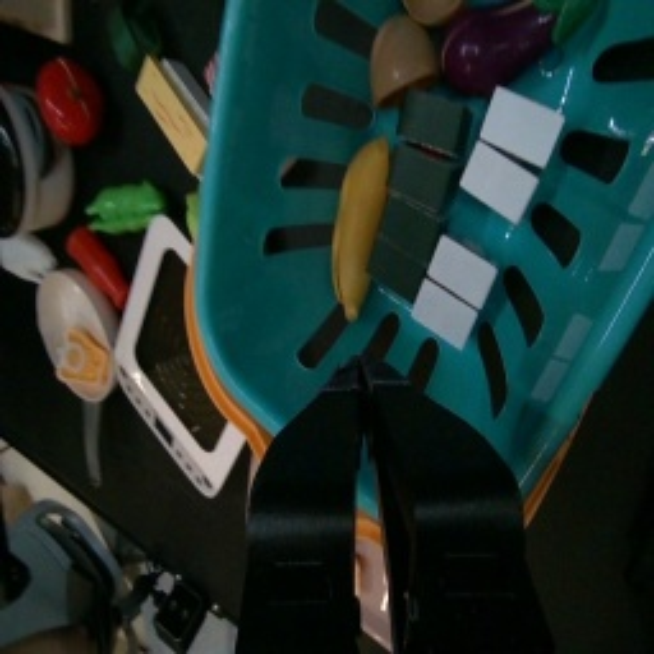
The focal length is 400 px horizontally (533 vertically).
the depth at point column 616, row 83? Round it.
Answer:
Somewhere near 21 centimetres.
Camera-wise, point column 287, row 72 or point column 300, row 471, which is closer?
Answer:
Point column 300, row 471 is nearer the lens.
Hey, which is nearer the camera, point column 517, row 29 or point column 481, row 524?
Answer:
Going with point column 481, row 524.
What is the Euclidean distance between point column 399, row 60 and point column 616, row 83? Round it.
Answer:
Around 11 centimetres.
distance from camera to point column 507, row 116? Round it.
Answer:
I'd say 22 centimetres.
